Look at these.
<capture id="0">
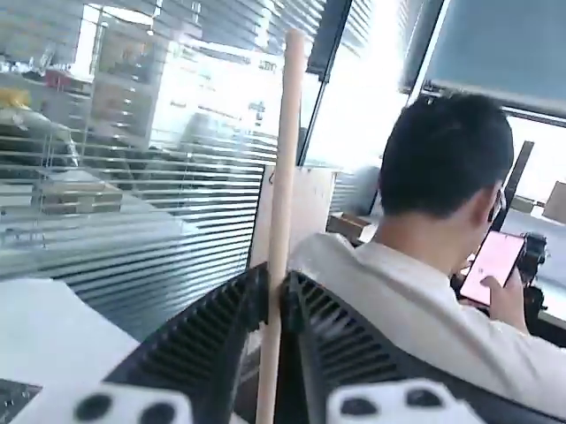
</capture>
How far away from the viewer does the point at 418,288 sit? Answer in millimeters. 508
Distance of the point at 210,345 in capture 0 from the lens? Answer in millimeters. 96
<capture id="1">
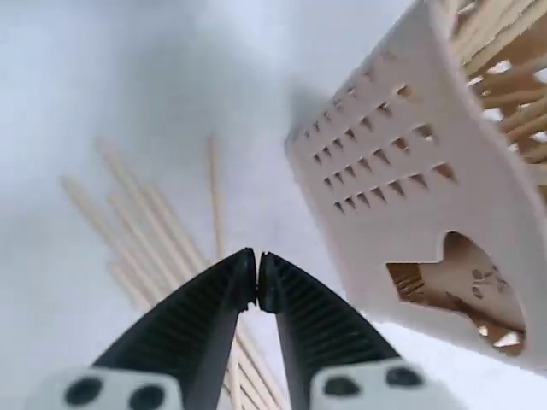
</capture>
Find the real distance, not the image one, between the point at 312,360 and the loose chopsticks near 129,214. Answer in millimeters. 163
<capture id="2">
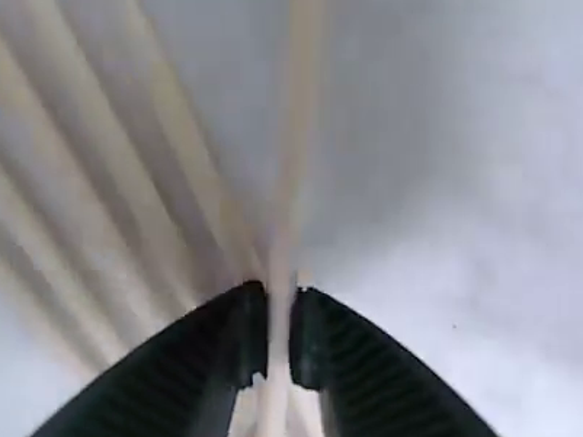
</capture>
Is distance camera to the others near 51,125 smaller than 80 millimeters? No
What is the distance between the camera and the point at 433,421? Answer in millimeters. 95
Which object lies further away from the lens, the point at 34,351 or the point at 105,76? point at 34,351
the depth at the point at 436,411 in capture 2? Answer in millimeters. 97
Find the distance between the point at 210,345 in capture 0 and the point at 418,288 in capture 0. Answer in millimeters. 454
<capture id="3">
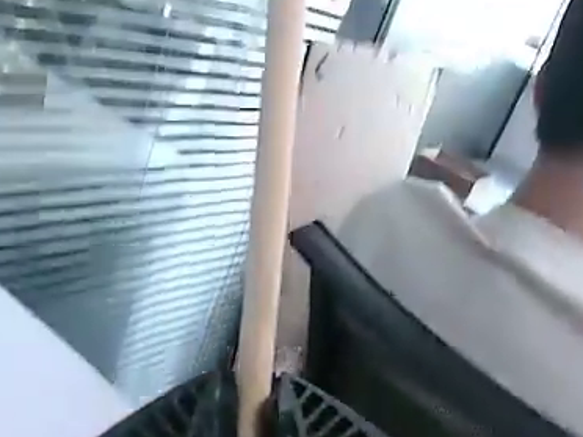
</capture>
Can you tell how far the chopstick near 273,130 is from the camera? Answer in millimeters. 124
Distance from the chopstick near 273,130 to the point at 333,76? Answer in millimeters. 959
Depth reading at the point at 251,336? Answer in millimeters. 132
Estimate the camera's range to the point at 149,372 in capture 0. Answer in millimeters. 87
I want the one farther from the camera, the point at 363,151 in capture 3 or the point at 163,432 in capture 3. point at 363,151 in capture 3
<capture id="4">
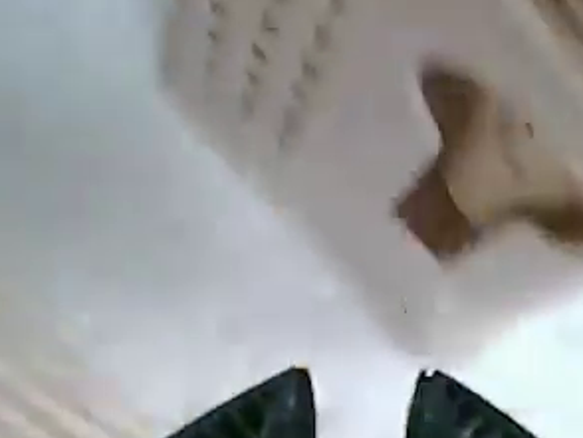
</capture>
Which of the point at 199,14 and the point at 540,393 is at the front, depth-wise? point at 199,14
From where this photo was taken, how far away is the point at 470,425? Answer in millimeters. 117
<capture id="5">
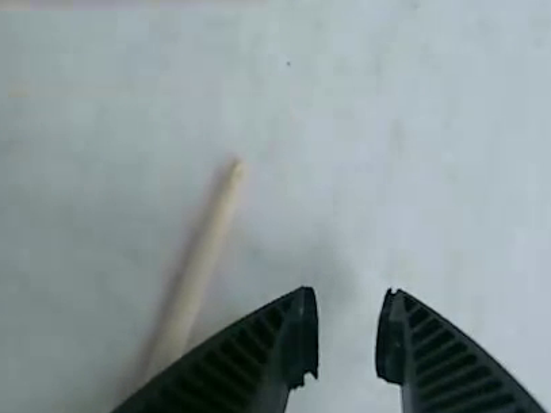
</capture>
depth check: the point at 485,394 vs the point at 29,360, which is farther point at 29,360
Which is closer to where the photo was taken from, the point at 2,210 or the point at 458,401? point at 458,401
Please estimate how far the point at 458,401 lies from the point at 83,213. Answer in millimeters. 100
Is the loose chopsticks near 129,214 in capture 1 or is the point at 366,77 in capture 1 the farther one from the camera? loose chopsticks near 129,214 in capture 1
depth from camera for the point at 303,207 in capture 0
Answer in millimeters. 1218
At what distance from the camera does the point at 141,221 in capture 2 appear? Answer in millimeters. 141
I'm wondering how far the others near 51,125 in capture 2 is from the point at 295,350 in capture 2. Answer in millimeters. 65
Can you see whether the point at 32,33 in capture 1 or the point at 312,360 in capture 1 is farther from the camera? point at 32,33 in capture 1
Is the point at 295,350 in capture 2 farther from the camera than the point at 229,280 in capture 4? No
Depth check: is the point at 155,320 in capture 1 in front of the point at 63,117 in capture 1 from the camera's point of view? Yes
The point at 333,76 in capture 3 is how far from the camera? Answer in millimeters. 1061
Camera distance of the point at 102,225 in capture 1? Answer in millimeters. 213
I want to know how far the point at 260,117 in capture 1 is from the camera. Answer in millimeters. 229
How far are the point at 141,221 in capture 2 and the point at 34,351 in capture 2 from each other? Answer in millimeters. 40
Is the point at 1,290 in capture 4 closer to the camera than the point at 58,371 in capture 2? No
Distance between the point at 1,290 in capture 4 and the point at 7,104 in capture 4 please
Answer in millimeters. 51
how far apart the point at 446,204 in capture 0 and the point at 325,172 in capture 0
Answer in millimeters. 799
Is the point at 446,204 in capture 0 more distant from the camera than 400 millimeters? Yes
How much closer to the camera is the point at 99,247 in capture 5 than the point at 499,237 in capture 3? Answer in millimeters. 386
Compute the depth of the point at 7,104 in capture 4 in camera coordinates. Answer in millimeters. 252
